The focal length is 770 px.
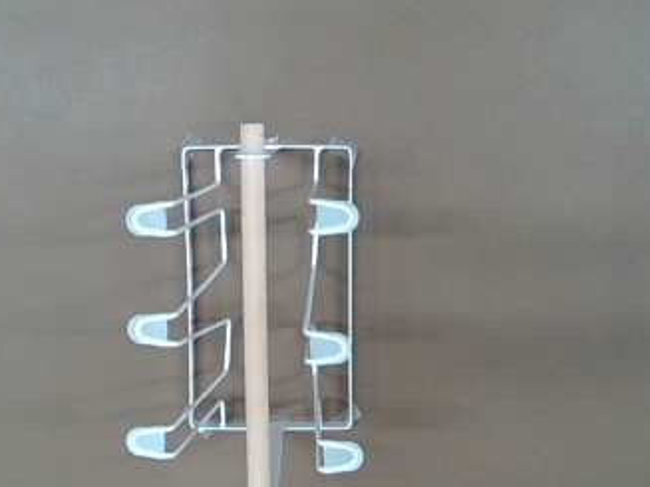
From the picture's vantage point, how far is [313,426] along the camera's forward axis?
629mm

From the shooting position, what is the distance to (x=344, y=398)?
2.068 ft

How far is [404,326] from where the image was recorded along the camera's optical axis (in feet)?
2.052

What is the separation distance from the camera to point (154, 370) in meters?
0.628

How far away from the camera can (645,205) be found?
614mm

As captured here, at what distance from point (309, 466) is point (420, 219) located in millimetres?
225

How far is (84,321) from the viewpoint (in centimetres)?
62.1

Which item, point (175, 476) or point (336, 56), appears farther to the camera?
point (175, 476)

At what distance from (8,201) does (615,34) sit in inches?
19.32

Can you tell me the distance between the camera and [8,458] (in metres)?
0.636

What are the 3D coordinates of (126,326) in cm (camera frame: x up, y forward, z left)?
(-6.8, 62.2, 16.2)

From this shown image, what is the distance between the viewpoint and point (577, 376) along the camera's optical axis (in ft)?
2.074

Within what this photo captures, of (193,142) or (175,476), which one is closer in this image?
(193,142)

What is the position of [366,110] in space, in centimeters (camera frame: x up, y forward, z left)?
(10.3, 60.2, -3.2)

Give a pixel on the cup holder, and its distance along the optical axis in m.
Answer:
(247, 334), 0.443 m

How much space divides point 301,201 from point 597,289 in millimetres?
247

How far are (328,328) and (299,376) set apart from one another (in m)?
0.047
